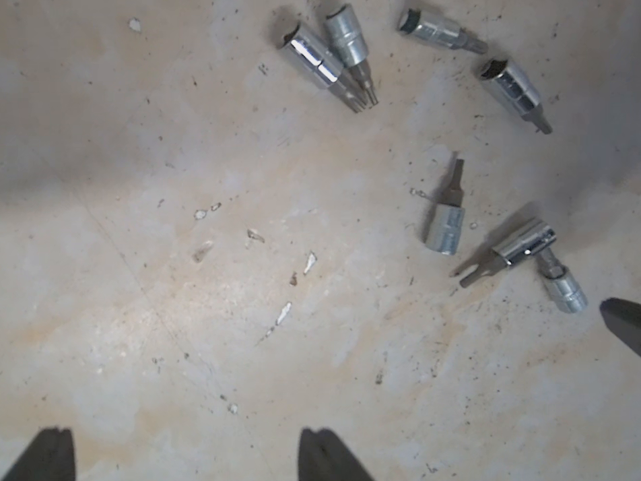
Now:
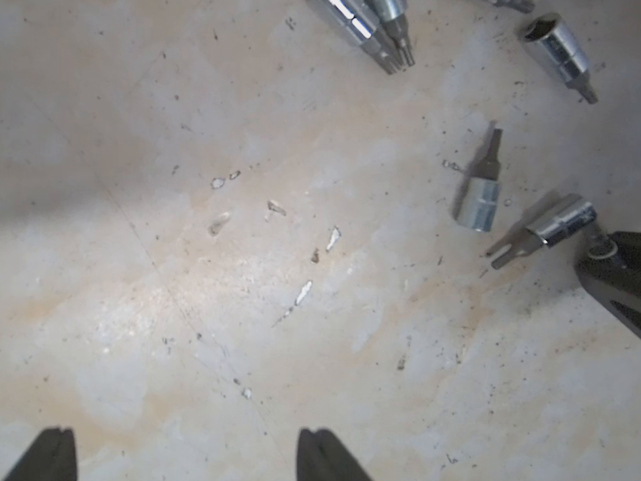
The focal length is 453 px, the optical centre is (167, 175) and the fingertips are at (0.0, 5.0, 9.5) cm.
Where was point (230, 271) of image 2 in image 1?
[214, 295]
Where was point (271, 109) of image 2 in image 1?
[248, 146]
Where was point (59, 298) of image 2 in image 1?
[55, 322]
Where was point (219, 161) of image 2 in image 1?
[201, 194]
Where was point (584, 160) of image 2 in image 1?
[543, 185]
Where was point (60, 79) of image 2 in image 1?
[53, 124]
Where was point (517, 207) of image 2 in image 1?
[483, 229]
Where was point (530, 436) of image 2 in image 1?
[507, 446]
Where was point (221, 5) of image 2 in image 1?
[199, 55]
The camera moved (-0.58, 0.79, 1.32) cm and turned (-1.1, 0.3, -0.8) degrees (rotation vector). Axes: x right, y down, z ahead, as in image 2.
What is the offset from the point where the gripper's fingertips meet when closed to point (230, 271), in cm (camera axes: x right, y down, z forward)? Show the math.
In image 1: (214, 295)
Lens distortion: small
Corrected for the turn = (214, 295) rotated by (1.1, -0.3, 0.8) degrees = (210, 286)
Disparity in x = 210 − 230 = -20 px
Pixels from centre = 210 − 167 = 43 px
Depth = (focal length × move right − pixels from centre × move ahead) / disparity = (453 × (-0.58) − 43 × 1.32) / (-20) = (-262.74 − 56.76) / (-20) = -319.5 / (-20) = 16.0 cm
Right of the camera ≈ 2.2 cm
Down from the camera ≈ 3.2 cm
From the fingertips = (right, down, depth) − fingertips = (2.2, 3.2, 16.0) − (0.0, 5.0, 9.5) = (2.2, -1.8, 6.5) cm
Between the fingers? no
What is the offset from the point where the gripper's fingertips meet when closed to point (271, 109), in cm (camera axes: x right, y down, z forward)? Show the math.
In image 1: (248, 146)
Lens distortion: small
Corrected for the turn = (248, 146) rotated by (1.1, -0.3, 0.8) degrees = (246, 138)
Disparity in y = 138 − 109 = 29 px
Pixels from centre = 138 − 175 = -37 px
Depth = (focal length × move down − pixels from centre × move ahead) / disparity = (453 × 0.79 − (-37) × 1.32) / 29 = (357.87 − (-48.84)) / 29 = 406.71 / 29 = 14.0 cm
Right of the camera = (x − centre x) × depth / focal length = (271 − 167) × 14.0 / 453 = 3.2 cm
Down from the camera = (y − centre y) × depth / focal length = (109 − 175) × 14.0 / 453 = -2.0 cm
From the fingertips = (right, down, depth) − fingertips = (3.2, -2.0, 14.0) − (0.0, 5.0, 9.5) = (3.2, -7.0, 4.5) cm
Between the fingers? no
